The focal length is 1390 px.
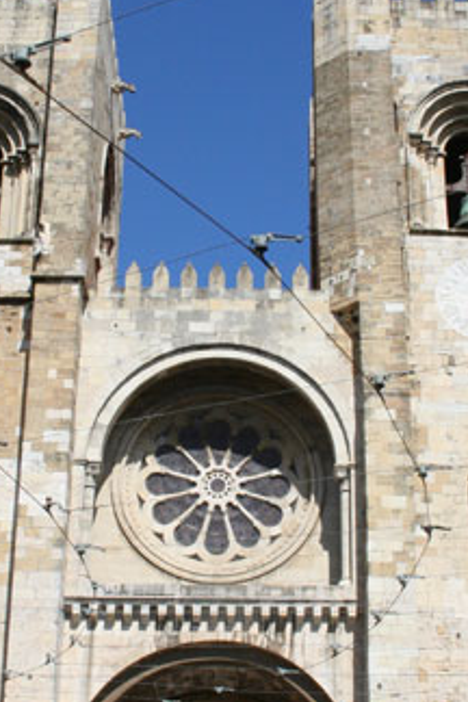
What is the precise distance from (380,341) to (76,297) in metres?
4.99

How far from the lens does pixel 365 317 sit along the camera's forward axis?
22501mm

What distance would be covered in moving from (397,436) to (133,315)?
489 cm

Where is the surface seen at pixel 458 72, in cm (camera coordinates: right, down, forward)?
(401, -499, 2504)

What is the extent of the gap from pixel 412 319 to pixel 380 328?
2.54 feet

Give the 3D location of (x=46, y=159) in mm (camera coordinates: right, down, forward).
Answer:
(-3256, -3332, 24004)

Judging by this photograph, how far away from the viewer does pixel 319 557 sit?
22.4 meters

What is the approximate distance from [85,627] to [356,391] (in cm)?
573

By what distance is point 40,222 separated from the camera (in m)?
23.4

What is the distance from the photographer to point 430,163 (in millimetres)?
24678

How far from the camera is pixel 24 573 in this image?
67.9ft

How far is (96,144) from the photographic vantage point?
24737mm

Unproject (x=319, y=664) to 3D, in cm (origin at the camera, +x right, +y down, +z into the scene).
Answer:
(127, 468, 2080)

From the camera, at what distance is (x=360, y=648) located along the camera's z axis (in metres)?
20.7

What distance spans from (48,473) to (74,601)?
2.01 metres

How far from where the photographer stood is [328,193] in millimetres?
23905

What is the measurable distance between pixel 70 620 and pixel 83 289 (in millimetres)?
5582

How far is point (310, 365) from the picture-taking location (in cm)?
2288
